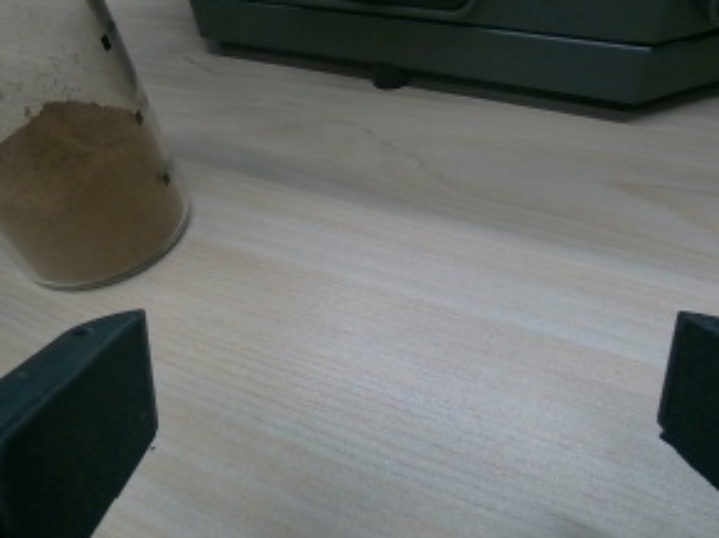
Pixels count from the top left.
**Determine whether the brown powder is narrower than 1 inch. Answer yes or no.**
No.

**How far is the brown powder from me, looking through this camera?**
7.8 inches.

